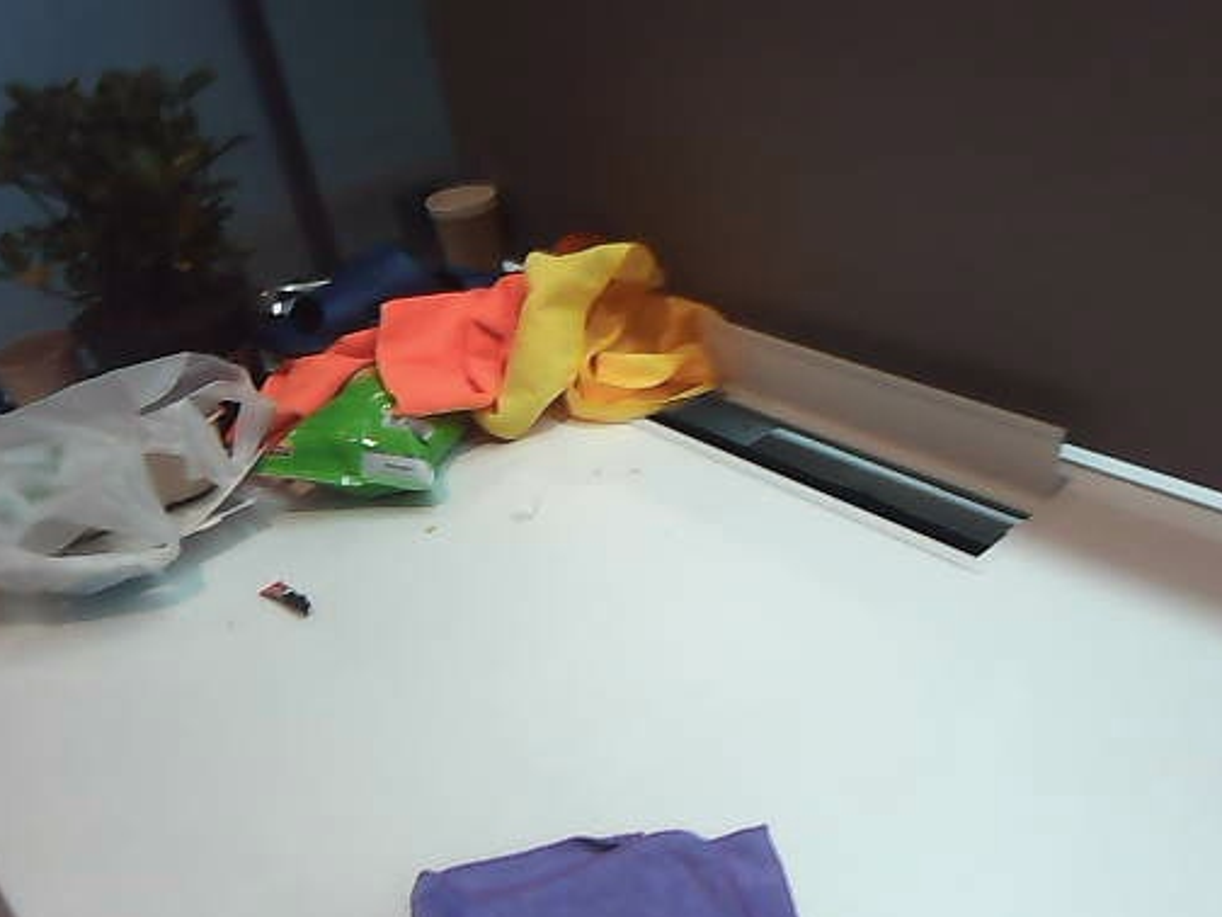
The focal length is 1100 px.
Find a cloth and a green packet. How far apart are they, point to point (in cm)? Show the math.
Cloth: pixel (682, 915), depth: about 53.3 cm
Green packet: pixel (364, 450), depth: about 87.2 cm
Difference in the image plane: about 37.6 cm
Depth difference = 87.2 - 53.3 = 33.9 cm
Distance = sqrt(difference in the image plane^2 + depth difference^2) = sqrt(37.6^2 + 33.9^2) = 50.6 cm
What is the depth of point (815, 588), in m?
0.748
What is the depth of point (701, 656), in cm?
70.3
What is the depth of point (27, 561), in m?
0.763
